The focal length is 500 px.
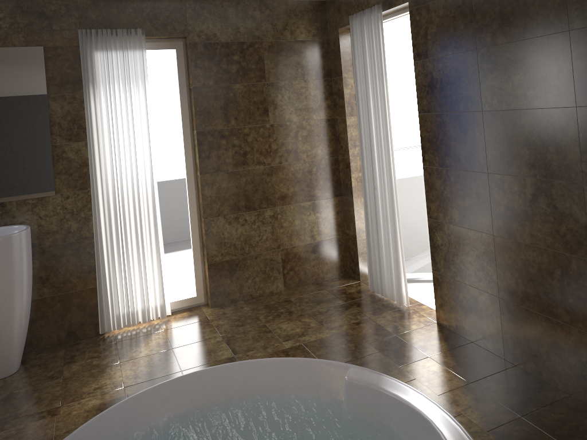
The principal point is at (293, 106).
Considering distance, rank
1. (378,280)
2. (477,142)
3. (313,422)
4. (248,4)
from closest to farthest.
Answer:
(313,422), (477,142), (378,280), (248,4)

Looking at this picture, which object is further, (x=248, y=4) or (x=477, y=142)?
(x=248, y=4)

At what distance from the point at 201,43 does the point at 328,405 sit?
8.89 ft

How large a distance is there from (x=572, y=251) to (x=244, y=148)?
2.50 meters

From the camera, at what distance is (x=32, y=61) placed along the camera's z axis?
354 centimetres

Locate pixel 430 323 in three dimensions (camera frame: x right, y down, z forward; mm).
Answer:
(931, 1480, 3373)

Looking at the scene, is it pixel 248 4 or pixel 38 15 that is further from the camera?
pixel 248 4

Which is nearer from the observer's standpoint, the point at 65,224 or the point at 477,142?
the point at 477,142

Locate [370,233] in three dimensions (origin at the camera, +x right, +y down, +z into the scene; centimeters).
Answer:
(62, 103, 400)

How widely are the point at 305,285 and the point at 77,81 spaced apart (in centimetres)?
252

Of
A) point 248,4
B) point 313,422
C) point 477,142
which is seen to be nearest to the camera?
point 313,422

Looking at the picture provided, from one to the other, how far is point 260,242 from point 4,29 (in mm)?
2520

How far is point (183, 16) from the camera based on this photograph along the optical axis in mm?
3984

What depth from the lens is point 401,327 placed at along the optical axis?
3349 mm

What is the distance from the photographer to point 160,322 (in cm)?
377

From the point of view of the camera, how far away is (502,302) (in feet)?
9.24

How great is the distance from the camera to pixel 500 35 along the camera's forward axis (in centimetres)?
269

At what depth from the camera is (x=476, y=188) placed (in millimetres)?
2934

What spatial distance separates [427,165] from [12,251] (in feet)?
8.91

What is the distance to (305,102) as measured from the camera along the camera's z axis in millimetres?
4382

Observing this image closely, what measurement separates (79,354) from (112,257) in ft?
2.13

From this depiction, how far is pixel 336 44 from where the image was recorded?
436 centimetres

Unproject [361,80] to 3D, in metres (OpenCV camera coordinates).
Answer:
(0.54, -0.20, 3.95)
